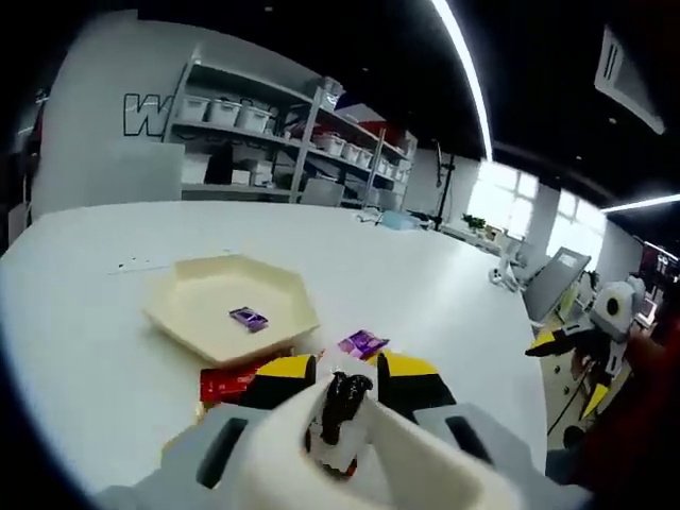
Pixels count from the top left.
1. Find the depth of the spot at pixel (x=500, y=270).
About 67.8cm.
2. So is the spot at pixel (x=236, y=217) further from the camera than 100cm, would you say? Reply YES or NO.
NO.
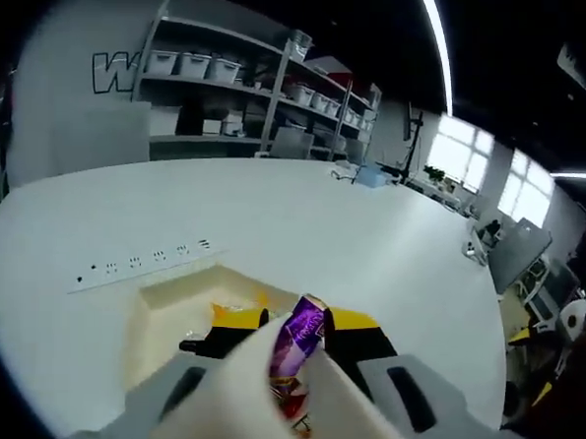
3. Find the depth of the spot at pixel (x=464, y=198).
About 268.5cm.
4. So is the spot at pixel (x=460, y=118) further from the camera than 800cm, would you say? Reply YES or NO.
NO.
